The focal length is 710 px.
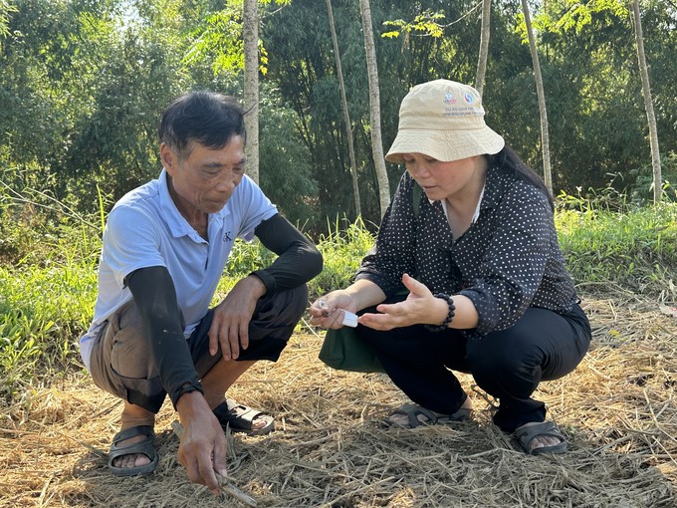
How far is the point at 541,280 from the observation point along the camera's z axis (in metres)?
2.00

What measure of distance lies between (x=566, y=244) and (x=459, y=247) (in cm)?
243

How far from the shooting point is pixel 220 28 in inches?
257

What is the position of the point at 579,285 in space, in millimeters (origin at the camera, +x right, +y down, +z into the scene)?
(1354, 176, 3971)

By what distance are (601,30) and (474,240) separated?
608 inches

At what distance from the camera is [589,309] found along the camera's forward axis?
3611mm

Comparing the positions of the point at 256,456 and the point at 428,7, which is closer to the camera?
the point at 256,456

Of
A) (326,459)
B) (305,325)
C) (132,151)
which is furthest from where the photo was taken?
(132,151)

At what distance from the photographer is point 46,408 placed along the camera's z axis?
265 centimetres

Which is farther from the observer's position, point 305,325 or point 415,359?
point 305,325

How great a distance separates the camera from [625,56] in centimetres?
1570

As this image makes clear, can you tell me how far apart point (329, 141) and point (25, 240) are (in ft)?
35.5

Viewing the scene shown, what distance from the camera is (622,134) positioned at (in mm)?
15781

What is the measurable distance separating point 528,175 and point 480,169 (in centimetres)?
14

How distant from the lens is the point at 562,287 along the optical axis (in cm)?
215

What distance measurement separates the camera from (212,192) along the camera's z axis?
210 centimetres

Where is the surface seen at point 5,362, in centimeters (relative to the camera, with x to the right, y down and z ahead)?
(-137, 44, 290)

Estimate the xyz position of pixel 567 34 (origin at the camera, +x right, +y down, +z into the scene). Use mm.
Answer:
(5174, -4950, 15969)

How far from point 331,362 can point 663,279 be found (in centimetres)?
239

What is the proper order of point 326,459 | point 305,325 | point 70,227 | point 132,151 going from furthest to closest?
point 132,151 > point 70,227 > point 305,325 > point 326,459

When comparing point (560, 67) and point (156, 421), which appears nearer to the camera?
point (156, 421)

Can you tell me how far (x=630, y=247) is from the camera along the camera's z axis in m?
4.28

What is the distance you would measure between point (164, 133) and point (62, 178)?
43.1 feet
